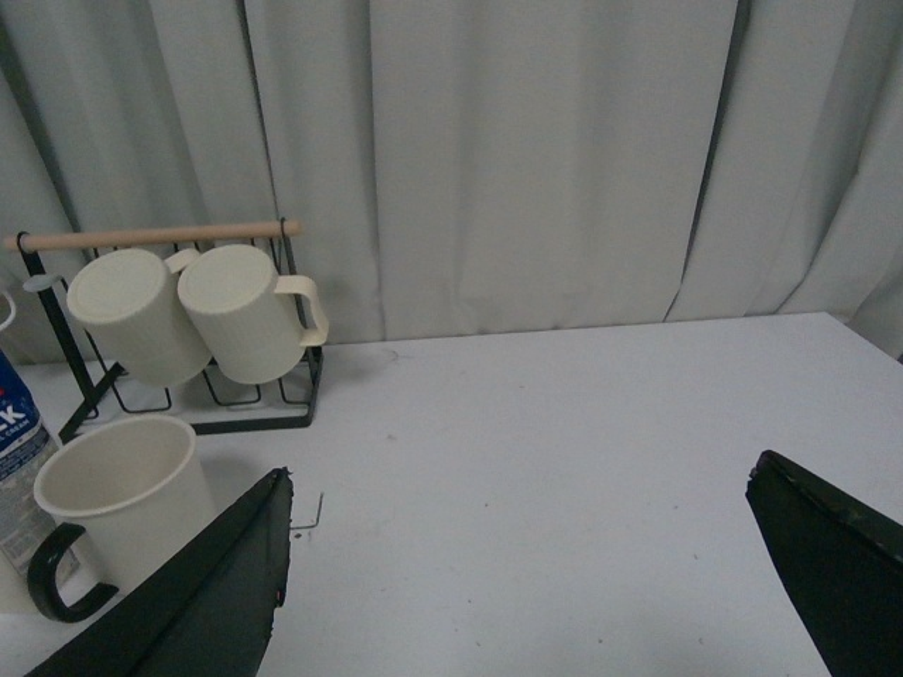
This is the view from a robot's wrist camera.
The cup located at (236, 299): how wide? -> approx. 9.3 centimeters
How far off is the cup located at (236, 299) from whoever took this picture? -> approx. 42.6 centimeters
